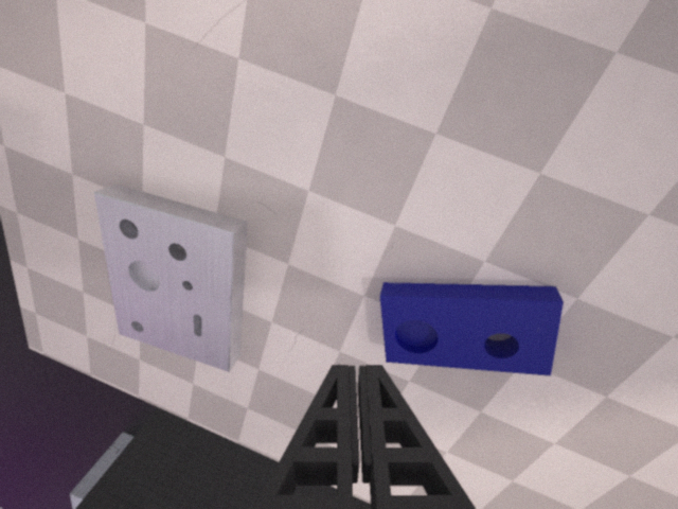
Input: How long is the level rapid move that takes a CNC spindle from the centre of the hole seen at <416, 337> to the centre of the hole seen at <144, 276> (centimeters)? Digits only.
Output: 14.1
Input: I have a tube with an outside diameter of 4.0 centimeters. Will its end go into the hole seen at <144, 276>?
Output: no
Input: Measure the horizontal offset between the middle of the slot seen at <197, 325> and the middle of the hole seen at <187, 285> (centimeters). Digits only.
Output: 2.6
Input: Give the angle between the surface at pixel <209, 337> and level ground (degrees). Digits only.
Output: 0
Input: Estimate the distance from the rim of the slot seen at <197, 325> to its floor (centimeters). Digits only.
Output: 0.6
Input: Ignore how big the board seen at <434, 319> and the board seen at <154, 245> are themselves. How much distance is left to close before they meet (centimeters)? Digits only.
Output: 7.0
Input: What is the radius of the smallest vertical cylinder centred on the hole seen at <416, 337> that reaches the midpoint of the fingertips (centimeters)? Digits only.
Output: 3.4
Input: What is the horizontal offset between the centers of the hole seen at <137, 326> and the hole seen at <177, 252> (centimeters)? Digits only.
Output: 6.7
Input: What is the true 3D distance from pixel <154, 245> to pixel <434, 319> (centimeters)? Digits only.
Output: 13.7
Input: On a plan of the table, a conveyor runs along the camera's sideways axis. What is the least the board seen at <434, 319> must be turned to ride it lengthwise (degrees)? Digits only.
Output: 8
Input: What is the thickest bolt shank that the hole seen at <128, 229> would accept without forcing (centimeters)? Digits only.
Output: 1.1
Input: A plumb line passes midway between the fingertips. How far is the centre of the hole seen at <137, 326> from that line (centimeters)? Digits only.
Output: 15.0
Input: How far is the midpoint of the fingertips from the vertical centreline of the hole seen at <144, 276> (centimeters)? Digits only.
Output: 12.6
